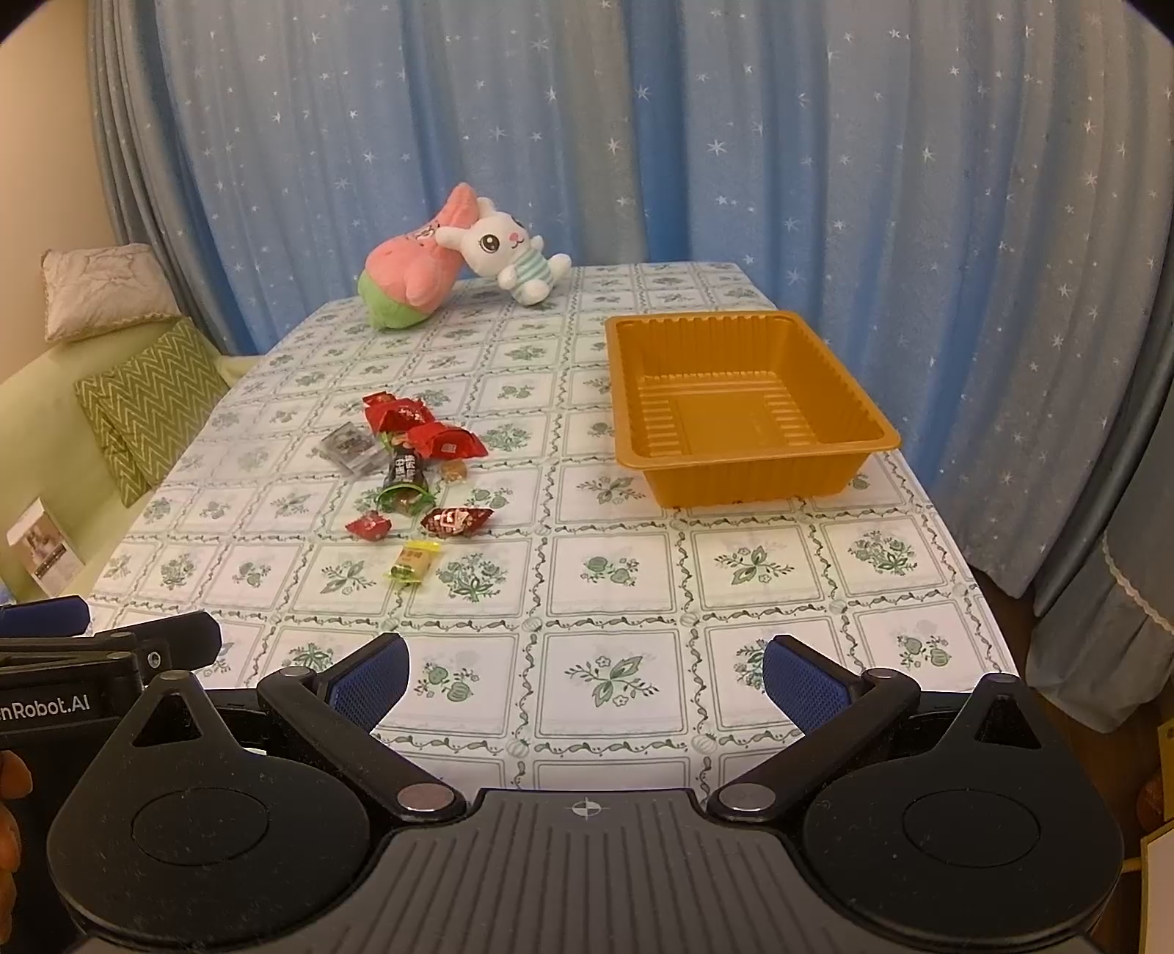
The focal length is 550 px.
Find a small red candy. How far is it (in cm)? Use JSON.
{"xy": [442, 442], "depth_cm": 48.1}
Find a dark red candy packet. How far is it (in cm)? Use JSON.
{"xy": [454, 521], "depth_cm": 40.9}
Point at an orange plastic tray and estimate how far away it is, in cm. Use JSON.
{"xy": [731, 405], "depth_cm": 52.4}
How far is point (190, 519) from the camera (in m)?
0.46
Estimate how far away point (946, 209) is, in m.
0.69
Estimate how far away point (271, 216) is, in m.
1.08
